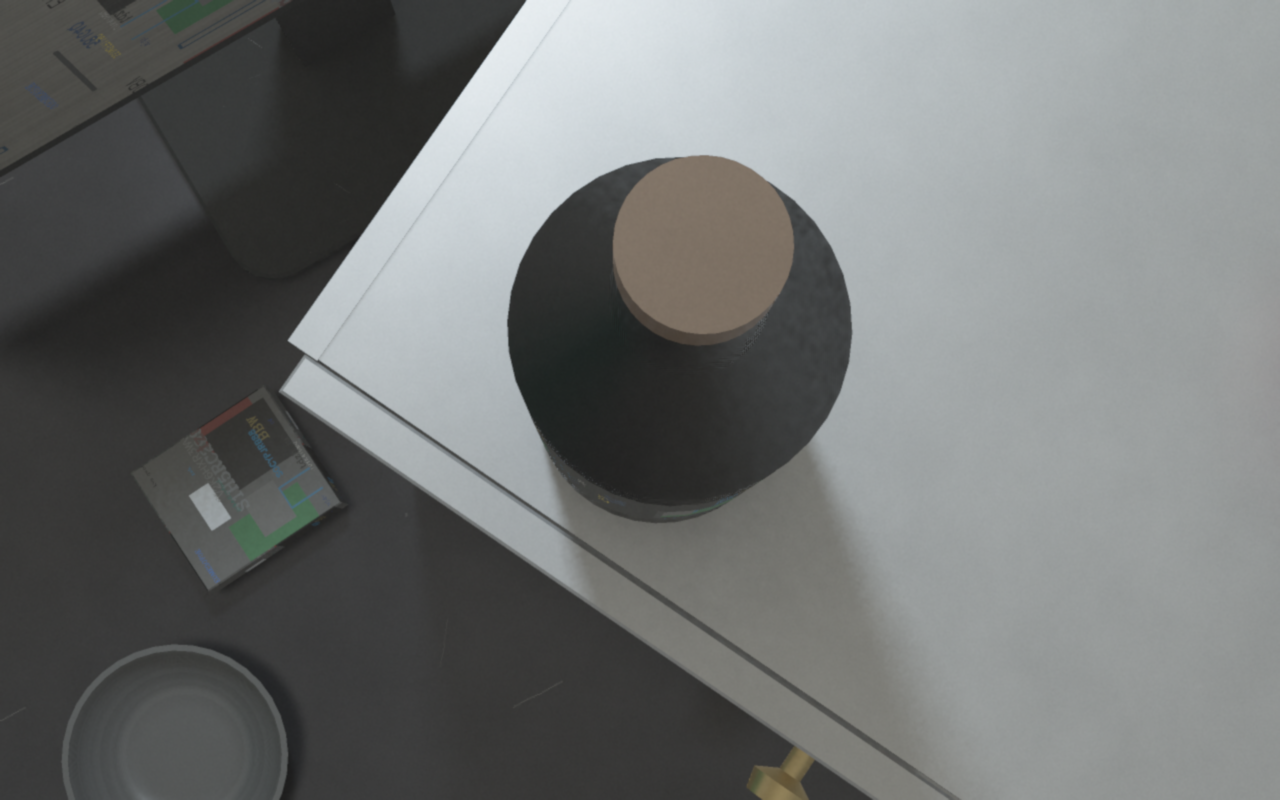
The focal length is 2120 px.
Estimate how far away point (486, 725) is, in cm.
108.6
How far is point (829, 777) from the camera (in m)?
1.09
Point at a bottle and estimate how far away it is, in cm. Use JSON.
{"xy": [677, 335], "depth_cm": 35.7}
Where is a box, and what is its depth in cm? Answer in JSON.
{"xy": [239, 488], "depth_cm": 106.7}
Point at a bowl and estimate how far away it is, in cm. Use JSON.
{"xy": [175, 731], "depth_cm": 107.9}
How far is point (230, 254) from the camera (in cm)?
110.5
